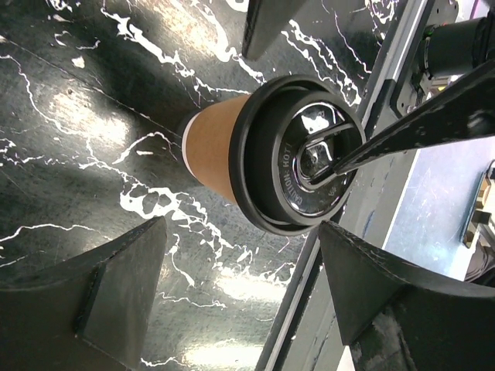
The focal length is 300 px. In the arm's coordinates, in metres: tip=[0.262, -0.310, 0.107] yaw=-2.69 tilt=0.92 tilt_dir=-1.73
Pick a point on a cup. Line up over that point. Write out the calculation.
Cup: pixel (265, 148)
Spot straight below the gripper: (167, 197)
Error right in the image ~ 0.005 m
Error up in the image ~ 0.039 m
Image right, in the arm's axes = (cos(yaw), sin(yaw)) = (cos(-2.69), sin(-2.69)) = (-0.900, -0.436)
Image up, in the arm's axes = (-sin(yaw), cos(yaw)) = (0.436, -0.900)
Move = error right * image right + error up * image up = 0.005 * (-0.900, -0.436) + 0.039 * (0.436, -0.900) = (0.013, -0.037) m
Target = tip + move = (0.262, -0.310) + (0.013, -0.037) = (0.275, -0.347) m
Length of the move = sqrt(0.013**2 + (-0.037)**2) = 0.039 m
Lined up already (within 0.02 m)? 0.039 >= 0.02, so no
